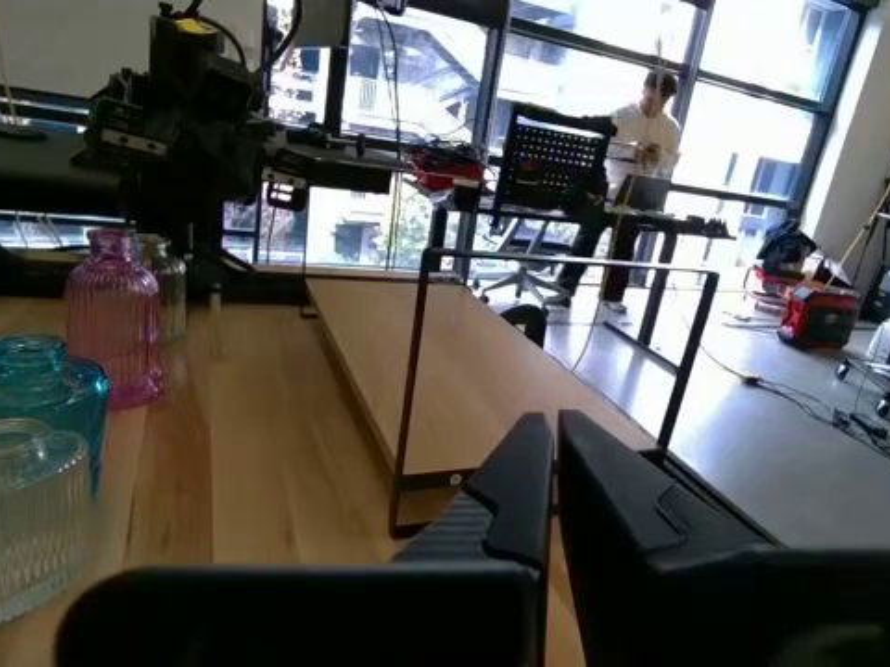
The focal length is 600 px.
* **the pink vase at pixel <110, 293> L/R:** left
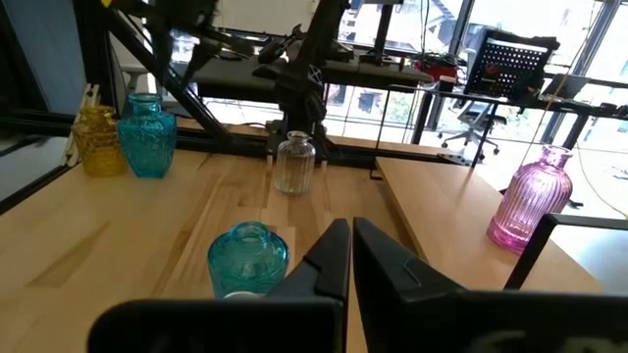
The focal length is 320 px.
* **the blue vase at pixel <247, 254> L/R:** left
